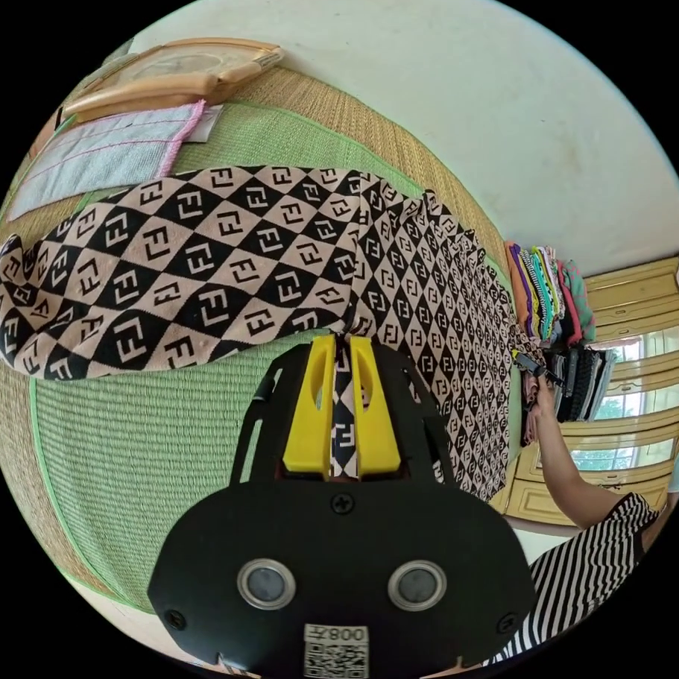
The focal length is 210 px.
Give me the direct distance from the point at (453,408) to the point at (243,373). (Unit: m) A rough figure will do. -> Somewhere around 0.32 m.
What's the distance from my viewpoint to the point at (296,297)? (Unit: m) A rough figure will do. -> Approximately 0.18 m.
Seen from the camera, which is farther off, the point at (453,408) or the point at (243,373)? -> That would be the point at (453,408).
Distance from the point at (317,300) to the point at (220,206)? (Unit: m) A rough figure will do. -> I'd say 0.13 m.
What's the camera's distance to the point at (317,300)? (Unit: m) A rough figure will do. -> 0.19 m or so.
